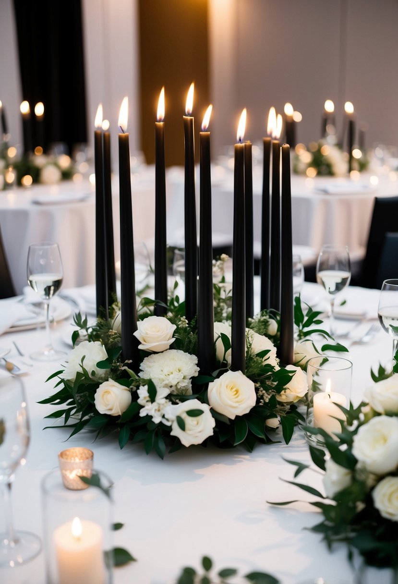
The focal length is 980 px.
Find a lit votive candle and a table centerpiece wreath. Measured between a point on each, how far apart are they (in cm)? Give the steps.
Lit votive candle: at (328, 410), depth ≈ 116.4 cm
Table centerpiece wreath: at (179, 383), depth ≈ 114.2 cm
Gap in the image plane ≈ 18.0 cm
Depth gap = 116.4 - 114.2 = 2.2 cm
Distance = sqrt(gap in the image plane^2 + depth gap^2) = sqrt(18.0^2 + 2.2^2) = 18.1 cm
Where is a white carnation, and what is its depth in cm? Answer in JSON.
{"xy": [171, 370], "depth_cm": 114.4}
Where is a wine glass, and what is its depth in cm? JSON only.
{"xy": [45, 286], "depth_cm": 151.0}
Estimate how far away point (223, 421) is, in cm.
113.6
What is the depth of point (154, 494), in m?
1.076
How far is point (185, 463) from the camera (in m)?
1.139
